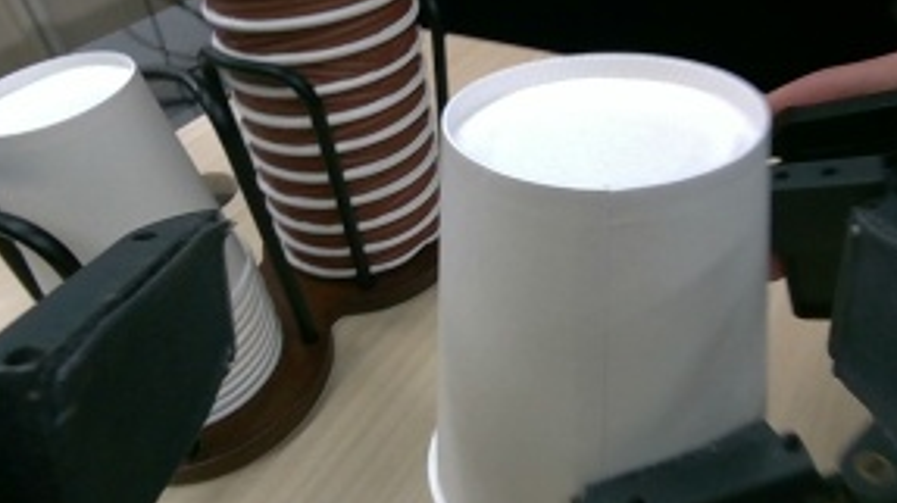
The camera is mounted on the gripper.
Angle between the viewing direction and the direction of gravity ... 48 degrees
